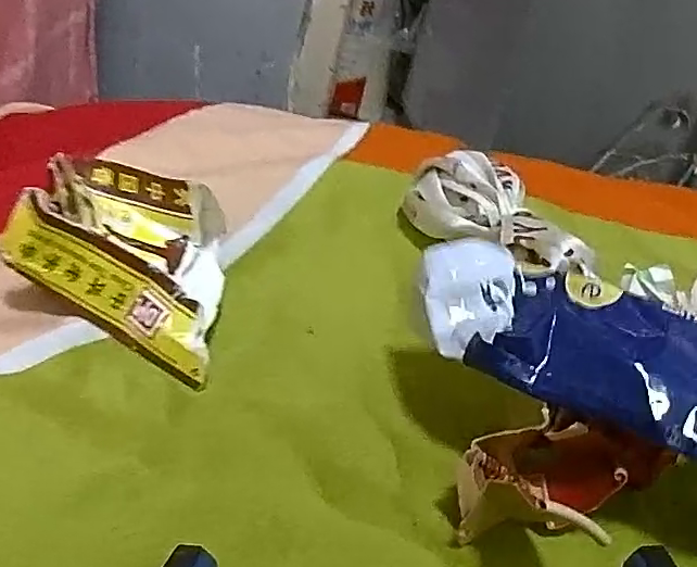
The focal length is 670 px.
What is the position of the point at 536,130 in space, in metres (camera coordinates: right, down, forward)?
(0.330, -0.281, 1.143)

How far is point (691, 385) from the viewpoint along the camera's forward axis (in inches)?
5.62

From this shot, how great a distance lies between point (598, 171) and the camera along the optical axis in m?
1.175

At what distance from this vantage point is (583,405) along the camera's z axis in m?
0.144

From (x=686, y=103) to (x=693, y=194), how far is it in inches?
36.97

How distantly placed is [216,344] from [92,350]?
0.036 m

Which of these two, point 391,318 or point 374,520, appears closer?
point 374,520

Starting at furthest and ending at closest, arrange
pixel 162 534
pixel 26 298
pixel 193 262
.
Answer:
pixel 193 262 > pixel 26 298 > pixel 162 534

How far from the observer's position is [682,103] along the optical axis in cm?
112.7

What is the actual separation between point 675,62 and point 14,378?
1.233 meters

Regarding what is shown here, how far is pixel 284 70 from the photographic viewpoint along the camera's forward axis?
67.2 centimetres

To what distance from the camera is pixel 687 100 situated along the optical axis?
1124 mm

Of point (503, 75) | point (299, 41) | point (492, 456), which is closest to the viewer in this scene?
point (492, 456)

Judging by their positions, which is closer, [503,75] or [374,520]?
[374,520]

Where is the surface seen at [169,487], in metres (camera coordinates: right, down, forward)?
(-0.039, 0.042, 0.134)

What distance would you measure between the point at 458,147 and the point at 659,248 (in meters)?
0.109

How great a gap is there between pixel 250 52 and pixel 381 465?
583 mm

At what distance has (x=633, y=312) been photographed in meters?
0.163

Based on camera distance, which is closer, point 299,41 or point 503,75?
point 299,41

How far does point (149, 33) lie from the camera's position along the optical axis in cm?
62.2

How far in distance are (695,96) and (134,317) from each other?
1.246 meters

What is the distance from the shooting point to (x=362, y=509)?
14.3 centimetres

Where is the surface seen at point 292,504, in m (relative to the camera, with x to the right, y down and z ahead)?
(-0.013, 0.047, 0.137)
